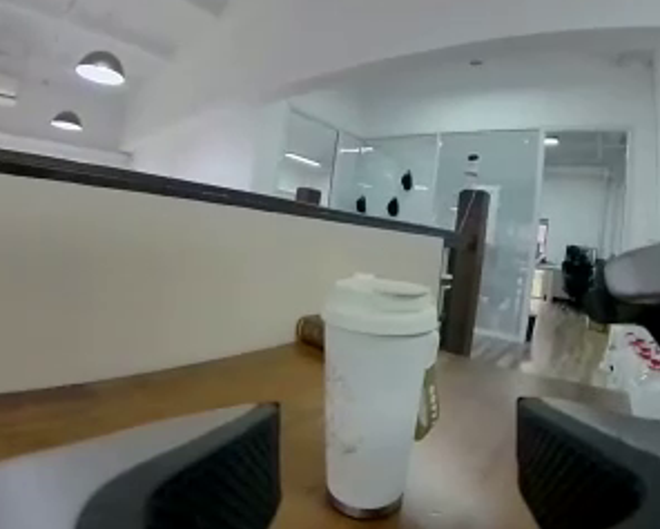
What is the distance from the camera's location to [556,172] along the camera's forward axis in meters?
4.23

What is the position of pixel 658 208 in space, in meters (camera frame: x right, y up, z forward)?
(2.678, 0.440, 1.914)

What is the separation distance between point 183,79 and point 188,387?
4.95 m

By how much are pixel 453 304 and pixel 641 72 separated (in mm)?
3169

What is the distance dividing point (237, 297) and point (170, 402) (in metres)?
0.22

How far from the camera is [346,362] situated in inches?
9.01

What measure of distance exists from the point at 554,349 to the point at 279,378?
336.8 centimetres

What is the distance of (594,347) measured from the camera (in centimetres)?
287.9

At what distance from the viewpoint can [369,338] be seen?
219 millimetres

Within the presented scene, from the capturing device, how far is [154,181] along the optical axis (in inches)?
18.83

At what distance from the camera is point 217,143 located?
3.58 meters

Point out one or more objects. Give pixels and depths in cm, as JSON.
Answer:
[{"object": "bottle", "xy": [373, 402], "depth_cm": 22.8}]

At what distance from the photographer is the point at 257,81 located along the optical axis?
9.807 feet

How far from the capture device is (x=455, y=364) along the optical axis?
23.42 inches

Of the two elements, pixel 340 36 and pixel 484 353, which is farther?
pixel 484 353

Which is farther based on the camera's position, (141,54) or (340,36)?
(141,54)

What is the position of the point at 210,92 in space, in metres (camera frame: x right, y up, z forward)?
(-1.437, 1.928, 3.642)

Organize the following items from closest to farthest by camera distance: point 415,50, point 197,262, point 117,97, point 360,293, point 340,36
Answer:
point 360,293 → point 197,262 → point 415,50 → point 340,36 → point 117,97
